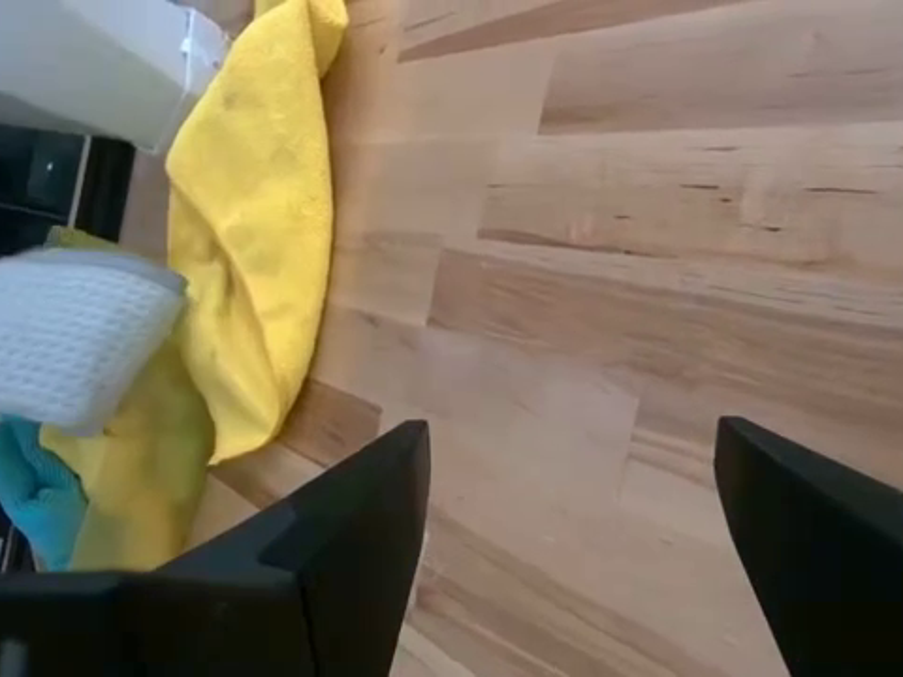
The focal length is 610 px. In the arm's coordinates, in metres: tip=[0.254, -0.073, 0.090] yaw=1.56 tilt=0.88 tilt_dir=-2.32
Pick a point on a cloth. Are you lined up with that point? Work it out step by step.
Cloth: pixel (34, 482)
Spot straight below the gripper: (783, 450)
Error right in the image ~ -0.411 m
Error up in the image ~ -0.017 m
Image right, in the arm's axes = (cos(yaw), sin(yaw)) = (cos(1.56), sin(1.56)) = (0.011, 1.000)
Image up, in the arm's axes = (-sin(yaw), cos(yaw)) = (-1.000, 0.011)
Move = error right * image right + error up * image up = -0.411 * (0.011, 1.000) + (-0.017) * (-1.000, 0.011) = (0.012, -0.411) m
Target = tip + move = (0.254, -0.073) + (0.012, -0.411) = (0.266, -0.484) m
Distance to move = sqrt(0.012**2 + (-0.411)**2) = 0.411 m
Lined up (within 0.02 m)? 0.411 >= 0.02, so no
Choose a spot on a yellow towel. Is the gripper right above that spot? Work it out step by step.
Yellow towel: pixel (260, 320)
Spot straight below the gripper: (783, 450)
Error right in the image ~ -0.262 m
Error up in the image ~ 0.073 m
Image right, in the arm's axes = (cos(yaw), sin(yaw)) = (cos(1.56), sin(1.56)) = (0.011, 1.000)
Image up, in the arm's axes = (-sin(yaw), cos(yaw)) = (-1.000, 0.011)
Move = error right * image right + error up * image up = -0.262 * (0.011, 1.000) + 0.073 * (-1.000, 0.011) = (-0.076, -0.261) m
Target = tip + move = (0.254, -0.073) + (-0.076, -0.261) = (0.178, -0.334) m
Distance to move = sqrt((-0.076)**2 + (-0.261)**2) = 0.272 m
Lined up (within 0.02 m)? 0.272 >= 0.02, so no
